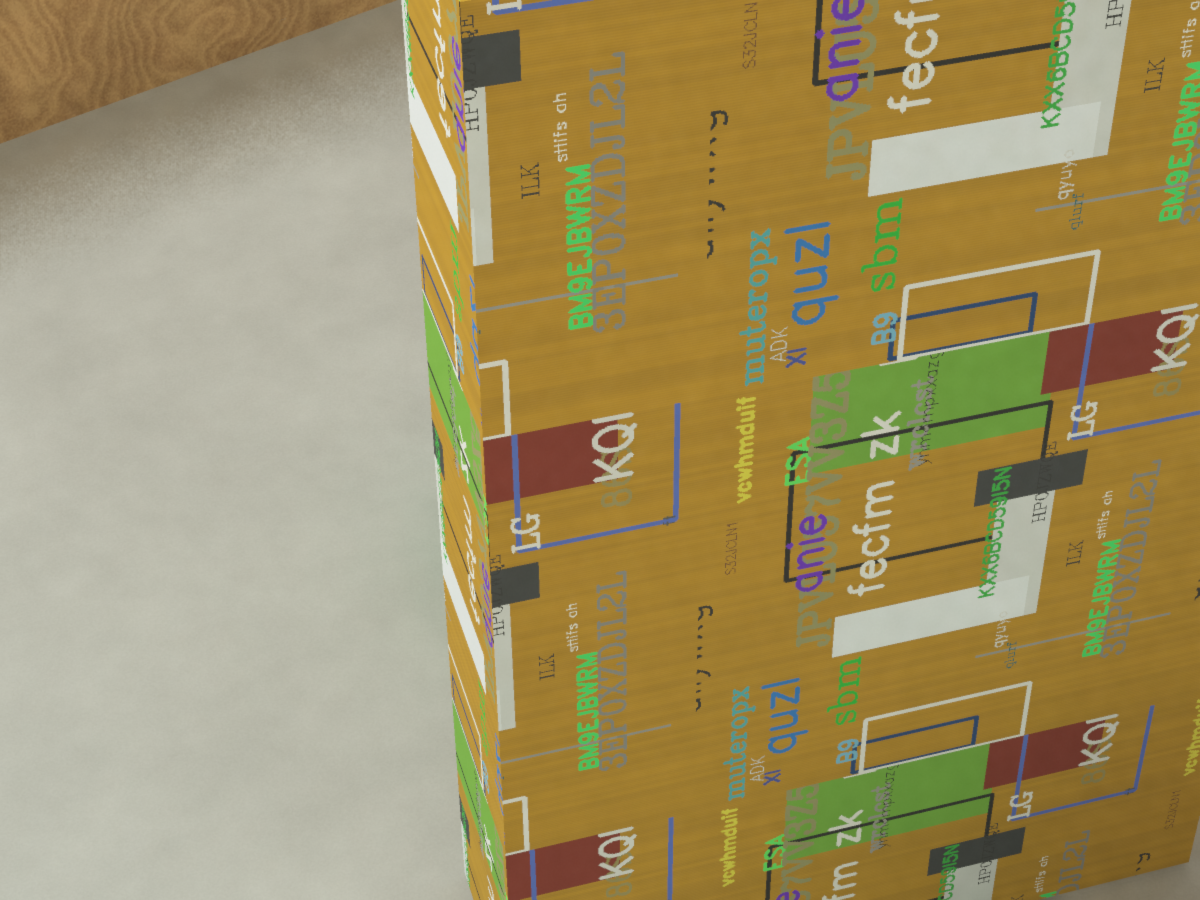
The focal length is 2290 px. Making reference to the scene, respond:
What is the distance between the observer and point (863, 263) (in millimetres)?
482

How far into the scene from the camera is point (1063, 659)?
1.909 ft

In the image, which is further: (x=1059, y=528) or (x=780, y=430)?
(x=1059, y=528)

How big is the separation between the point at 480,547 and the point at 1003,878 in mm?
208

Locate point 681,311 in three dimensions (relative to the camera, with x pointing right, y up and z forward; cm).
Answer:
(1.7, 2.9, 47.5)

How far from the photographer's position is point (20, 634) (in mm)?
732

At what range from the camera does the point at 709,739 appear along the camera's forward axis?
0.56 metres

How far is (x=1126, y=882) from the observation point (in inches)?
25.61

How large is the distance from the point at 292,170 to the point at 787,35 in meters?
0.53

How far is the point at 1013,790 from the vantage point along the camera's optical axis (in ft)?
2.00

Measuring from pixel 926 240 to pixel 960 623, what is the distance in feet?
0.39

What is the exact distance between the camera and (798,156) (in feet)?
1.51

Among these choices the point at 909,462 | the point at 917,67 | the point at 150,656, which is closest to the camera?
the point at 917,67

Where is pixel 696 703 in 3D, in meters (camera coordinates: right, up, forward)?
(0.023, -0.061, 0.552)

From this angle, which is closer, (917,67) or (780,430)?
(917,67)

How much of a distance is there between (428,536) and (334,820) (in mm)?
126

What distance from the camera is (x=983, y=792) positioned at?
0.61 m

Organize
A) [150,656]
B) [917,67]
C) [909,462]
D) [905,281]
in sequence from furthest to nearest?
[150,656] → [909,462] → [905,281] → [917,67]

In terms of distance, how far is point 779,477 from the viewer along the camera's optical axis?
0.51 m

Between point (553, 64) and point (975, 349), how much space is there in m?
0.13

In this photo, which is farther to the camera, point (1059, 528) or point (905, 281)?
point (1059, 528)

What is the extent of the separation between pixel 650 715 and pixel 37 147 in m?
0.51

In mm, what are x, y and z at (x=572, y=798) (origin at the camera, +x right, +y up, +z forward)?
(-7, -85, 561)
